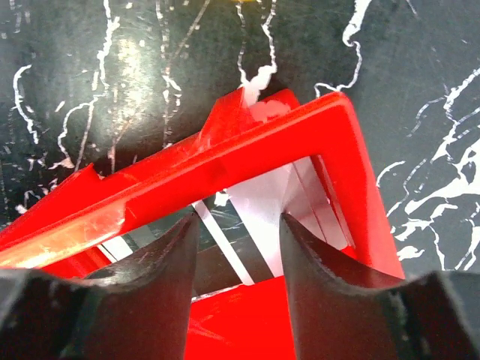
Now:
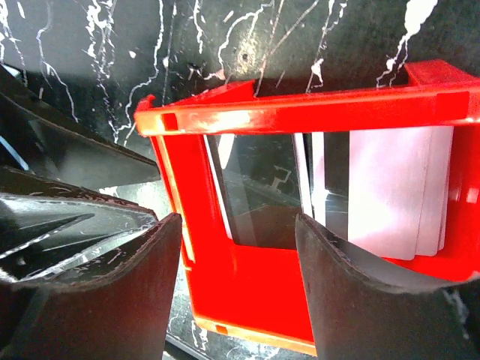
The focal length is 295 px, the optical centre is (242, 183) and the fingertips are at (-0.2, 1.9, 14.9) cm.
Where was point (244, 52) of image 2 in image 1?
[88, 140]
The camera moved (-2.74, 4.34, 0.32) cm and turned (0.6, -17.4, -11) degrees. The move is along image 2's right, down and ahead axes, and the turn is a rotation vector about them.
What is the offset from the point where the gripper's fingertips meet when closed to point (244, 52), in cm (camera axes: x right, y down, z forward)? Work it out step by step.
Match in image 1: (88, 140)
Lens distortion: small
With the camera's turn undone = (88, 140) rotated by (-0.6, 17.4, 11) degrees = (198, 129)
Shift in y = 129 - 52 = 77 px
Pixels from centre = 129 - 183 = -54 px
Depth = (focal length * move down - pixels from centre * move ahead) / shift = (295 * 4.34 - (-54) * 0.32) / 77 = (1280.3 - (-17.28)) / 77 = 1297.58 / 77 = 16.9 cm
Right of the camera = (x - centre x) * depth / focal length = (244 - 242) * 16.9 / 295 = 0.1 cm
Down from the camera = (y - centre y) * depth / focal length = (52 - 183) * 16.9 / 295 = -7.5 cm
From the fingertips = (right, down, depth) - fingertips = (0.1, -7.5, 16.9) - (-0.2, 1.9, 14.9) = (0.3, -9.4, 2.0) cm
Between the fingers? no
